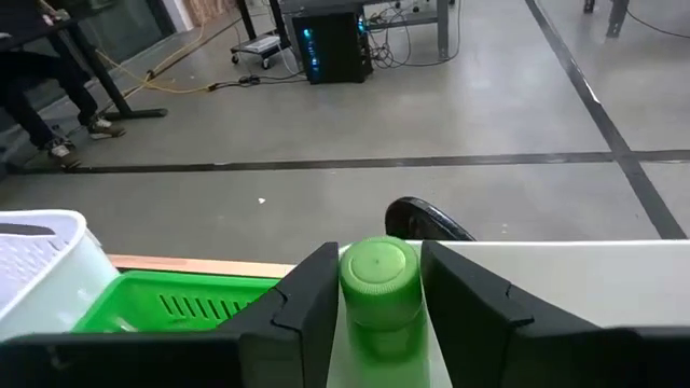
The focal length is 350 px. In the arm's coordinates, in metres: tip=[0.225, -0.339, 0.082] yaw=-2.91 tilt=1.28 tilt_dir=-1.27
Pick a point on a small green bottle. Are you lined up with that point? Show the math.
Small green bottle: pixel (377, 282)
Going straight down, the gripper lands at: (385, 252)
Error right in the picture ≈ -0.002 m
Error up in the picture ≈ -0.016 m
Picture right, in the arm's axes = (cos(yaw), sin(yaw)) = (cos(-2.91), sin(-2.91)) = (-0.973, -0.230)
Picture up, in the arm's axes = (-sin(yaw), cos(yaw)) = (0.230, -0.973)
Move = error right × picture right + error up × picture up = -0.002 × (-0.973, -0.230) + (-0.016) × (0.230, -0.973) = (-0.002, 0.016) m
Target = tip + move = (0.225, -0.339) + (-0.002, 0.016) = (0.223, -0.323) m
Length of the move = √((-0.002)² + 0.016²) = 0.016 m
Lined up (within 0.02 m)? 0.016 < 0.02, so yes
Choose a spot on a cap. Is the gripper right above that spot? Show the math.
Cap: pixel (377, 322)
Going straight down, the gripper lands at: (385, 252)
Error right in the picture ≈ -0.005 m
Error up in the picture ≈ -0.020 m
Picture right, in the arm's axes = (cos(yaw), sin(yaw)) = (cos(-2.91), sin(-2.91)) = (-0.973, -0.230)
Picture up, in the arm's axes = (-sin(yaw), cos(yaw)) = (0.230, -0.973)
Move = error right × picture right + error up × picture up = -0.005 × (-0.973, -0.230) + (-0.020) × (0.230, -0.973) = (0.000, 0.021) m
Target = tip + move = (0.225, -0.339) + (0.000, 0.021) = (0.225, -0.318) m
Length of the move = √(0.000² + 0.021²) = 0.021 m
Lined up (within 0.02 m)? 0.021 ≥ 0.02, so no
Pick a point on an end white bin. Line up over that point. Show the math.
End white bin: pixel (54, 280)
Going straight down, the gripper lands at: (385, 252)
Error right in the picture ≈ -0.137 m
Error up in the picture ≈ 0.016 m (measured in the arm's xy plane; from this camera angle, the point appears below the landing spot)
Picture right, in the arm's axes = (cos(yaw), sin(yaw)) = (cos(-2.91), sin(-2.91)) = (-0.973, -0.230)
Picture up, in the arm's axes = (-sin(yaw), cos(yaw)) = (0.230, -0.973)
Move = error right × picture right + error up × picture up = -0.137 × (-0.973, -0.230) + 0.016 × (0.230, -0.973) = (0.137, 0.016) m
Target = tip + move = (0.225, -0.339) + (0.137, 0.016) = (0.362, -0.323) m
Length of the move = √(0.137² + 0.016²) = 0.138 m
Already lined up (within 0.02 m)? 0.138 ≥ 0.02, so no
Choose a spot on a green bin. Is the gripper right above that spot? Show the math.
Green bin: pixel (173, 302)
Going straight down, the gripper lands at: (385, 252)
Error right in the picture ≈ -0.112 m
Error up in the picture ≈ 0.030 m (measured in the arm's xy plane; from this camera angle, the point appears below the landing spot)
Picture right, in the arm's axes = (cos(yaw), sin(yaw)) = (cos(-2.91), sin(-2.91)) = (-0.973, -0.230)
Picture up, in the arm's axes = (-sin(yaw), cos(yaw)) = (0.230, -0.973)
Move = error right × picture right + error up × picture up = -0.112 × (-0.973, -0.230) + 0.030 × (0.230, -0.973) = (0.116, -0.003) m
Target = tip + move = (0.225, -0.339) + (0.116, -0.003) = (0.341, -0.342) m
Length of the move = √(0.116² + (-0.003)²) = 0.116 m
Lined up (within 0.02 m)? 0.116 ≥ 0.02, so no
